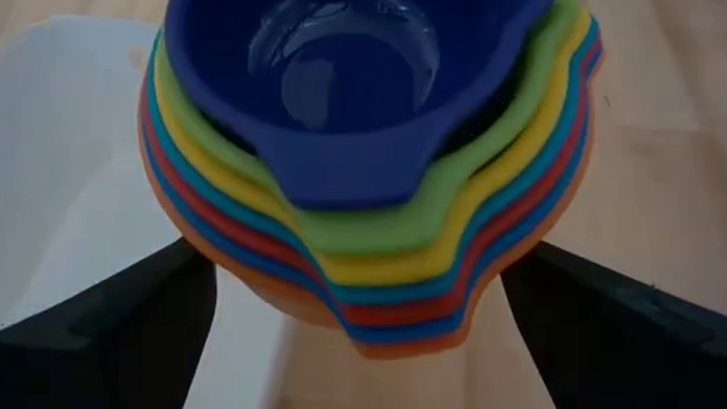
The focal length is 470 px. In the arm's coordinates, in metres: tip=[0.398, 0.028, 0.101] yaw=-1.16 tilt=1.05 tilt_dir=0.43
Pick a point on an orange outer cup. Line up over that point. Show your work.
Orange outer cup: pixel (277, 293)
Going straight down, the gripper lands at: (364, 379)
Gap right in the picture ≈ -0.017 m
Gap up in the picture ≈ -0.022 m, after correcting for the viewing angle (in raw pixels, the point is above the landing spot)
Picture right, in the arm's axes = (cos(yaw), sin(yaw)) = (cos(-1.16), sin(-1.16)) = (0.399, -0.917)
Picture up, in the arm's axes = (-sin(yaw), cos(yaw)) = (0.917, 0.399)
Move = gap right × picture right + gap up × picture up = -0.017 × (0.399, -0.917) + (-0.022) × (0.917, 0.399) = (-0.027, 0.007) m
Target = tip + move = (0.398, 0.028) + (-0.027, 0.007) = (0.371, 0.035) m
Distance to move = √((-0.027)² + 0.007²) = 0.028 m
Lined up before the move (within 0.02 m)? 0.028 ≥ 0.02, so no
